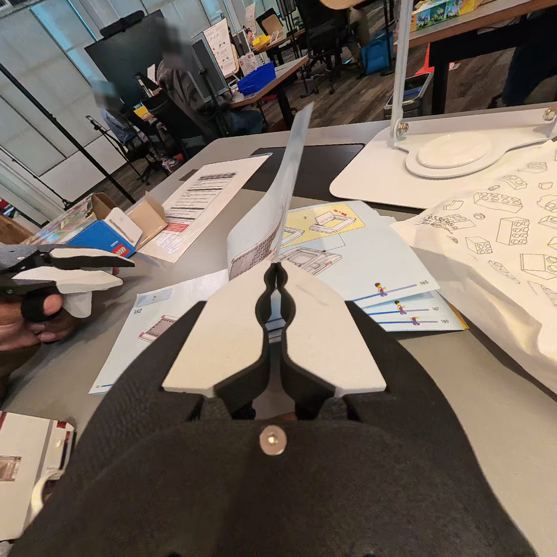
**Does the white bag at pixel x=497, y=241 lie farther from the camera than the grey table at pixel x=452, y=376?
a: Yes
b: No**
a

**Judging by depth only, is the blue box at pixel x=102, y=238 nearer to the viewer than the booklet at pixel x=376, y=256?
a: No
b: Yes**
a

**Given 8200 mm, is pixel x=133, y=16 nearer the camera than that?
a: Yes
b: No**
a

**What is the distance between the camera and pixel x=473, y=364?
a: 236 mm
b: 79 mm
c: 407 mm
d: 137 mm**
d

